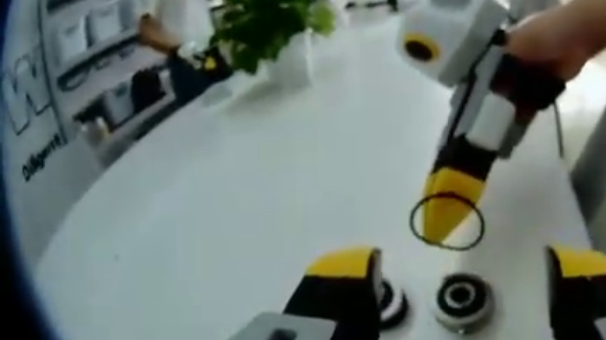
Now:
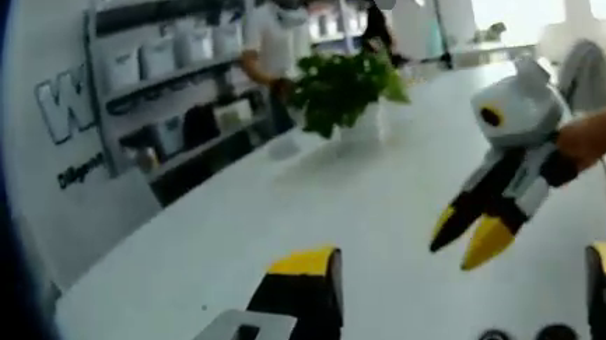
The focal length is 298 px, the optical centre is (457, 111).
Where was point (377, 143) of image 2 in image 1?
[305, 79]
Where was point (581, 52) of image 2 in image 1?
out of view
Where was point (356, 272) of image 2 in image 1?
[252, 206]
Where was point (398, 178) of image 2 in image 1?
[318, 107]
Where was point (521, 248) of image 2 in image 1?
hidden
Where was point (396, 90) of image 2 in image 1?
[325, 21]
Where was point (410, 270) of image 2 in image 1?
[307, 201]
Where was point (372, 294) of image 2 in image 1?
[264, 230]
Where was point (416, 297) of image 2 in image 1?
[307, 232]
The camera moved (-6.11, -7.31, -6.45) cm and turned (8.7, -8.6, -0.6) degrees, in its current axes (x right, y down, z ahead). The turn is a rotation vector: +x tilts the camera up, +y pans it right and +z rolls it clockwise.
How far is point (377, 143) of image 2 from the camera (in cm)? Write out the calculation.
Match in image 1: (305, 79)
Lens distortion: too large to triangulate
Depth ≈ 85.9 cm
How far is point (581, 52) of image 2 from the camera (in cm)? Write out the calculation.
Match in image 1: out of view, so can't triangulate
Depth ≈ 99.9 cm
